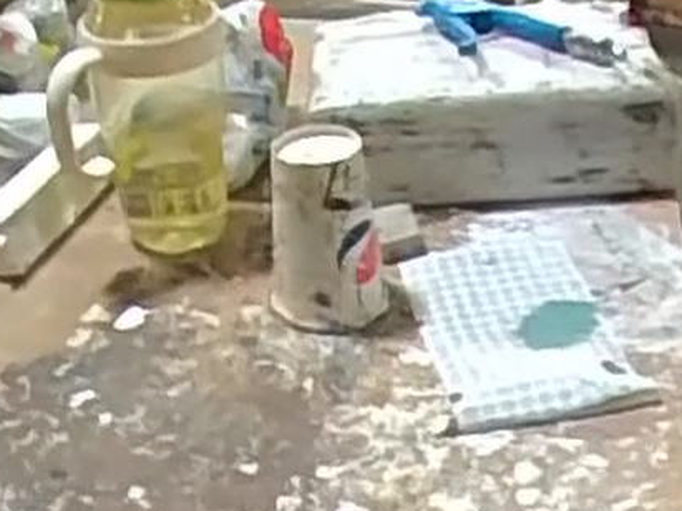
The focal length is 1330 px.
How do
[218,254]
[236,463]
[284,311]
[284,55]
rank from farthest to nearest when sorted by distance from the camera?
1. [284,55]
2. [218,254]
3. [284,311]
4. [236,463]

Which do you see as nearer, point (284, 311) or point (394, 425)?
point (394, 425)

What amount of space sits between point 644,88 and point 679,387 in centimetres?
29.6

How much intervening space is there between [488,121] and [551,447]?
330 mm

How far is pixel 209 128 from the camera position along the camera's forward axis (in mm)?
1116

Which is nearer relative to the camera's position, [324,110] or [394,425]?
[394,425]

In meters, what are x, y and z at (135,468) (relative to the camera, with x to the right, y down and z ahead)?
(-0.130, 0.134, 0.840)

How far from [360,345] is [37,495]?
24.4cm

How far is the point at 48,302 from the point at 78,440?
0.682 ft

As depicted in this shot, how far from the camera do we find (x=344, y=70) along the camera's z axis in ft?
3.757

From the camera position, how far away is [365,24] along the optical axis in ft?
4.071

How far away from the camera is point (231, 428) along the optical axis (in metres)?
0.868

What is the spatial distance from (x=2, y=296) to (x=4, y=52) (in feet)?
1.073

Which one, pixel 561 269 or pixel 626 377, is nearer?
pixel 626 377

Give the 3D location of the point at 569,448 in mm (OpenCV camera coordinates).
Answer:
(138, 117, 809)

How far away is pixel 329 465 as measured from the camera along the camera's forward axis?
2.708 ft

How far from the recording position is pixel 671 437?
31.87 inches

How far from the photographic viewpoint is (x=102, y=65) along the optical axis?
3.348ft

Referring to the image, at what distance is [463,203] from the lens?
1.093m

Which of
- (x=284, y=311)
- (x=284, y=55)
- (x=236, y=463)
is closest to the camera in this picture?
(x=236, y=463)

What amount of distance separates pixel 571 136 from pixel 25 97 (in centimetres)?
49.9

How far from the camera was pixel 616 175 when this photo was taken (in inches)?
42.00

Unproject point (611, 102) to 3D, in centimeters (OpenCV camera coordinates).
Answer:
(21.4, -12.1, 105.2)
